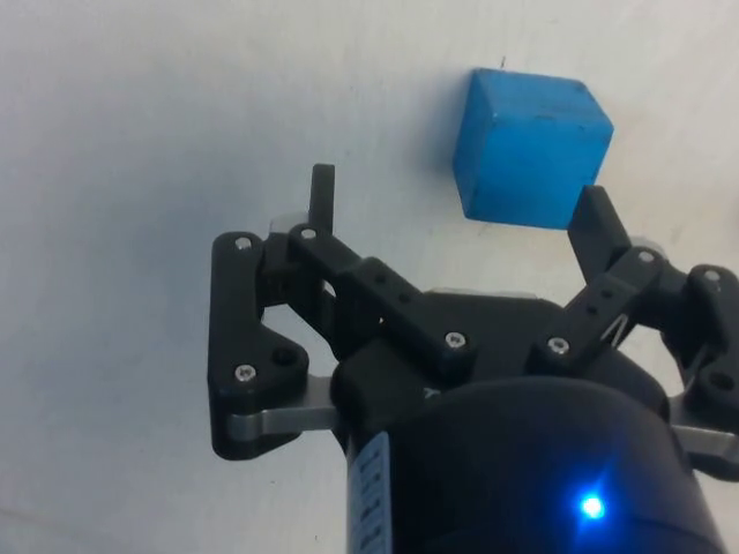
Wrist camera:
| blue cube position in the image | (530, 147) |
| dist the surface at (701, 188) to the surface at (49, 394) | 38.3 cm |
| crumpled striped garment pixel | Not in frame |
